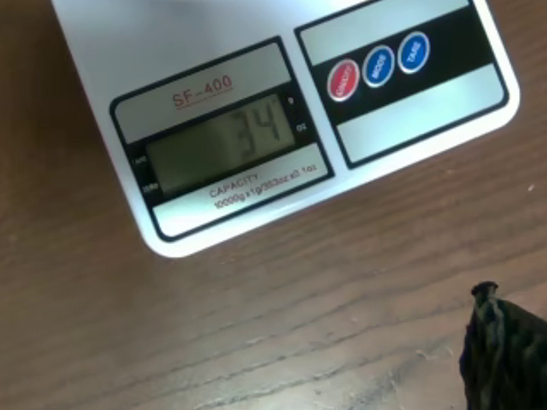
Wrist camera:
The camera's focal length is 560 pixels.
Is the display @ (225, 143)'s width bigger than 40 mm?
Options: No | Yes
No
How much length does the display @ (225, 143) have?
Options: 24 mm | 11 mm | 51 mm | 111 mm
51 mm
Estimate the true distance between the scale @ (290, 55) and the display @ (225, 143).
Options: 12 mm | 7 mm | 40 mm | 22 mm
40 mm
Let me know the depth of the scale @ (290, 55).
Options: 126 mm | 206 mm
206 mm
